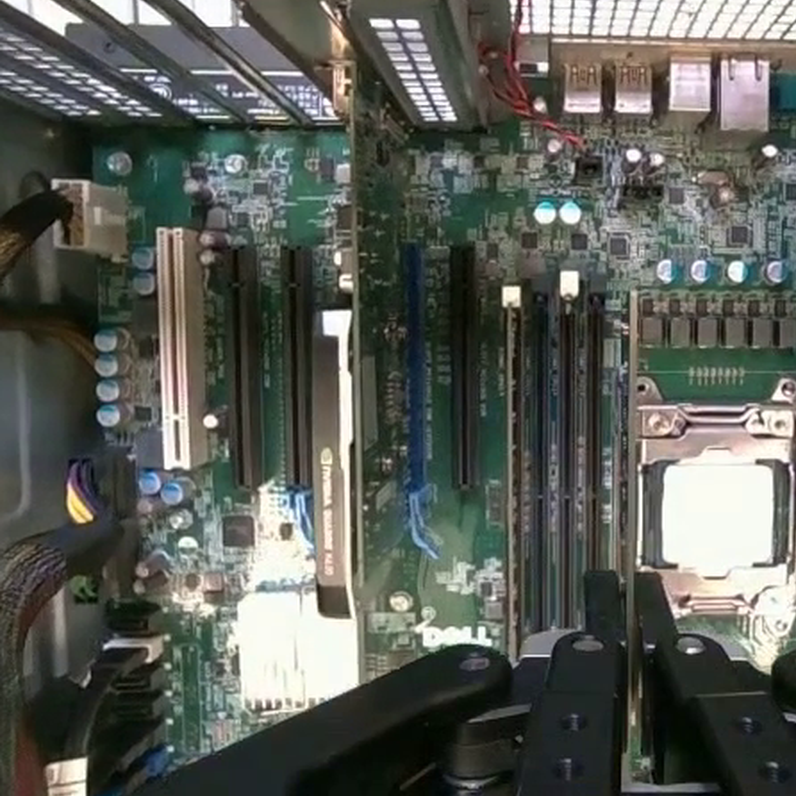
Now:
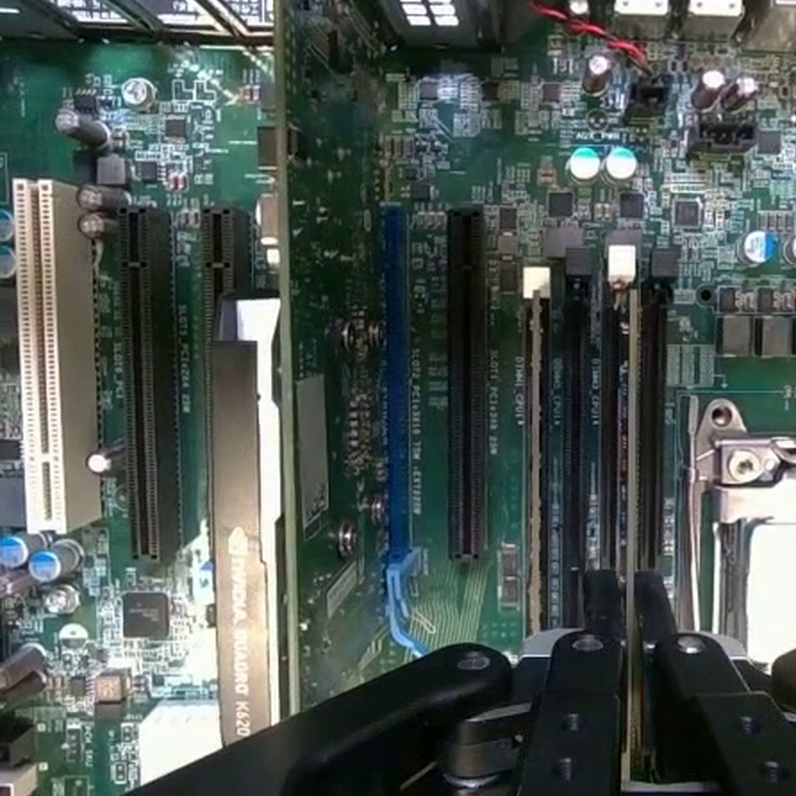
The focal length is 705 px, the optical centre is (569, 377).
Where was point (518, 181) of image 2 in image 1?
[499, 224]
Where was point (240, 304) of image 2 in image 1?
[323, 313]
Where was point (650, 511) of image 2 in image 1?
[593, 456]
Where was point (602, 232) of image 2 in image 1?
[558, 260]
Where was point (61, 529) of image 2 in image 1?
[186, 466]
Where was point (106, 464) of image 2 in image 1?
[215, 422]
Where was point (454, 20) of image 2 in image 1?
[453, 117]
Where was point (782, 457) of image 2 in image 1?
[686, 418]
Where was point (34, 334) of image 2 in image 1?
[169, 332]
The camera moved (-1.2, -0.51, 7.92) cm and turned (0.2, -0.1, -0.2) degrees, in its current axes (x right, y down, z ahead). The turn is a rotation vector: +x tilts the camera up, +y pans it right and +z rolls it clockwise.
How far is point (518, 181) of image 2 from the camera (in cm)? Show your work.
In image 1: (499, 224)
Lens distortion: small
With the camera's turn undone = (499, 224) rotated by (-0.2, 0.1, 0.2) degrees = (501, 226)
Disparity in y = 226 - 181 = 45 px
Pixels from centre = 226 - 377 = -151 px
Depth = (focal length * move down - pixels from centre * move ahead) / disparity = (705 * (-0.51) - (-151) * 7.92) / 45 = (-359.55 - (-1195.92)) / 45 = 836.37 / 45 = 18.6 cm
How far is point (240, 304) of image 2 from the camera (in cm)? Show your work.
In image 1: (323, 313)
Lens distortion: small
With the camera's turn undone = (323, 313) rotated by (-0.2, 0.1, 0.2) degrees = (325, 315)
Disparity in x = 325 - 240 = 85 px
Pixels from centre = 325 - 569 = -244 px
Depth = (focal length * move right - pixels from centre * move ahead) / disparity = (705 * (-1.2) - (-244) * 7.92) / 85 = (-846 - (-1932.48)) / 85 = 1086.48 / 85 = 12.8 cm
